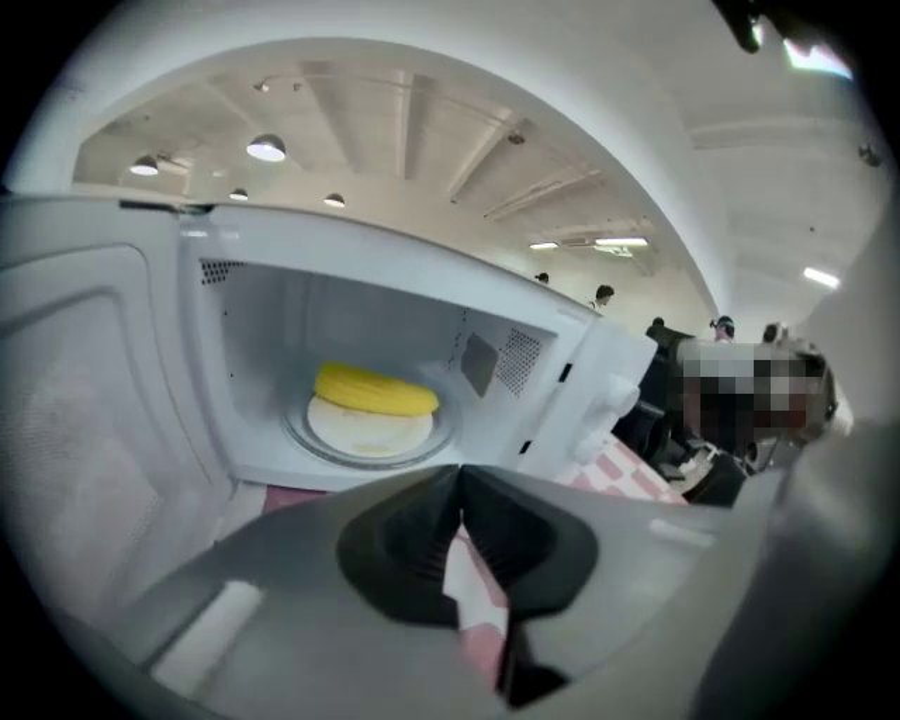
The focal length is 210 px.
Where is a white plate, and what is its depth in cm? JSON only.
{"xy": [357, 433], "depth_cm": 21.4}
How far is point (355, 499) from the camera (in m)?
0.06
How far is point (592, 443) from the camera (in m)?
0.21
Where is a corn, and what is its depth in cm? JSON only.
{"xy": [355, 388], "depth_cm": 23.7}
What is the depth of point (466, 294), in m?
0.14
